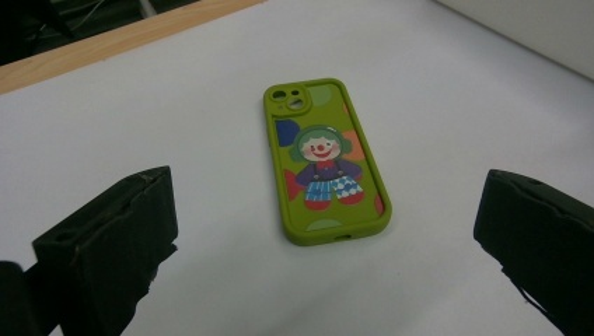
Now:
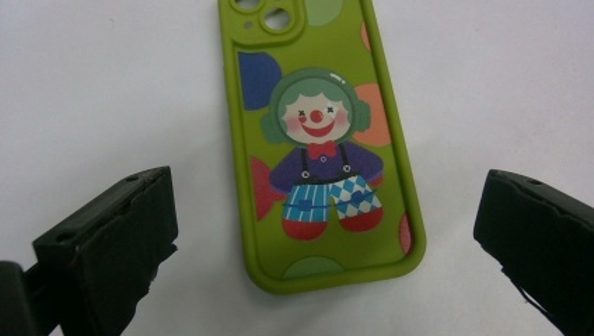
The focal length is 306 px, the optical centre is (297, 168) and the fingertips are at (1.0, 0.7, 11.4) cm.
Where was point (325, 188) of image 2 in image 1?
[328, 182]
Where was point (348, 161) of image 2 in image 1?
[340, 168]
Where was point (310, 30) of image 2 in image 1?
[314, 107]
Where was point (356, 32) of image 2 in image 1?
[340, 108]
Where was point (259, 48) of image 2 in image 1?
[287, 117]
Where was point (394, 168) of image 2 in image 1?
[368, 170]
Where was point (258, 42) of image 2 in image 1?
[286, 114]
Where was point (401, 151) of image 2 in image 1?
[371, 162]
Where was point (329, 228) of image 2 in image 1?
[332, 203]
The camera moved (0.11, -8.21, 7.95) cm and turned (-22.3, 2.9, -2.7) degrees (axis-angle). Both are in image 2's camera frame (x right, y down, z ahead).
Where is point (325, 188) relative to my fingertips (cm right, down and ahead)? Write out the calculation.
In image 1: (328, 182)
Lens distortion: small
Without the rotation = (328, 182) rotated by (22.3, -2.9, 2.7) degrees = (316, 60)
Disparity in y = 60 − 188 = -128 px
Pixels from centre = 60 − 168 = -108 px
Depth = (focal length × move down − pixels from centre × move ahead) / disparity = (306 × (-8.21) − (-108) × 7.95) / (-128) = (-2512.26 − (-858.6)) / (-128) = -1653.66 / (-128) = 12.9 cm
Right of the camera = (x − centre x) × depth / focal length = (325 − 297) × 12.9 / 306 = 1.2 cm
Down from the camera = (y − centre y) × depth / focal length = (188 − 168) × 12.9 / 306 = 0.8 cm
From the fingertips = (right, down, depth) − fingertips = (1.2, 0.8, 12.9) − (1.0, 0.7, 11.4) = (0.2, 0.1, 1.5) cm
Between the fingers? maybe
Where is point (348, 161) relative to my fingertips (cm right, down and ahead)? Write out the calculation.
In image 1: (340, 168)
Lens distortion: small
Without the rotation = (340, 168) rotated by (22.3, -2.9, 2.7) degrees = (330, 45)
Disparity in y = 45 − 161 = -116 px
Pixels from centre = 45 − 168 = -123 px
Depth = (focal length × move down − pixels from centre × move ahead) / disparity = (306 × (-8.21) − (-123) × 7.95) / (-116) = (-2512.26 − (-977.85)) / (-116) = -1534.41 / (-116) = 13.2 cm
Right of the camera = (x − centre x) × depth / focal length = (348 − 297) × 13.2 / 306 = 2.2 cm
Down from the camera = (y − centre y) × depth / focal length = (161 − 168) × 13.2 / 306 = -0.3 cm
From the fingertips = (right, down, depth) − fingertips = (2.2, -0.3, 13.2) − (1.0, 0.7, 11.4) = (1.2, -1.0, 1.8) cm
Between the fingers? no
